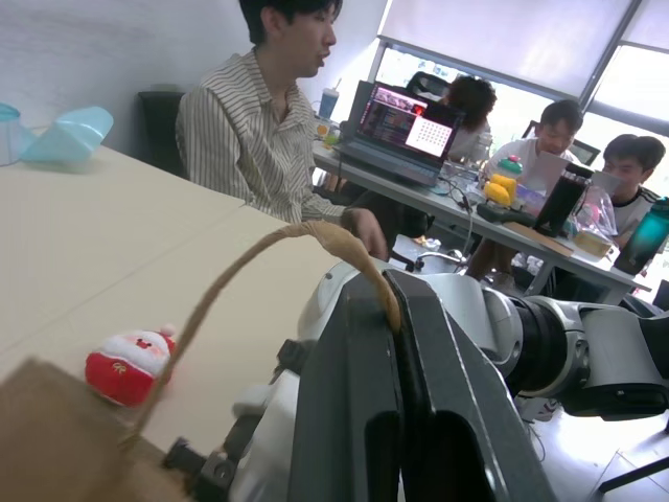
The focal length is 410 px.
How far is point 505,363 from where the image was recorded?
239 millimetres

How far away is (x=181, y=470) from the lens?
0.15 m

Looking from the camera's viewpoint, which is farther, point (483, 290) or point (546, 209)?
point (546, 209)

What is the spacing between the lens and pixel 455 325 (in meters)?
0.07

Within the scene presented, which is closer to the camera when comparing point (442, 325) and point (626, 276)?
point (442, 325)

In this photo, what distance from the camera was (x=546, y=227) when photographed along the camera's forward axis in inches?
42.88

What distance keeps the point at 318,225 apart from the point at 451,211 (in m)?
1.07

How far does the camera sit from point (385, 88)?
4.245 feet

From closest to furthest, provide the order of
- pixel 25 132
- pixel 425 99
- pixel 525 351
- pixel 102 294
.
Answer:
pixel 525 351 < pixel 102 294 < pixel 25 132 < pixel 425 99

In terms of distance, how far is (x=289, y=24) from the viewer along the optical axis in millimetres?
844

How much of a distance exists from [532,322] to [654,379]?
0.270 ft

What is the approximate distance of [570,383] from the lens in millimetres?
268

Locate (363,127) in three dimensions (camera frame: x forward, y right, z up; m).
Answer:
(1.344, 0.096, 0.408)

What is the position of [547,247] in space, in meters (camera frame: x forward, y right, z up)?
(1.029, 0.536, 0.012)

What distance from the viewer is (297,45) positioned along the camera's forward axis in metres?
0.86

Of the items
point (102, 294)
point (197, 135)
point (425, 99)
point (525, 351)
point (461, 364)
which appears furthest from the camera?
point (425, 99)

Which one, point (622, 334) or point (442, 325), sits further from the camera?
point (622, 334)

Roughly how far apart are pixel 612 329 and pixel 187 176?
78.5 centimetres

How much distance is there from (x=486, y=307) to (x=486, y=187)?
1080mm

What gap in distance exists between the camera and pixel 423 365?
0.06 meters

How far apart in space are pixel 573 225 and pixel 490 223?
0.730 ft

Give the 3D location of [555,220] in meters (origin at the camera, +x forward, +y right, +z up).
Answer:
(1.075, 0.582, 0.084)

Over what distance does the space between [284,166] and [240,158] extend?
11.9 centimetres
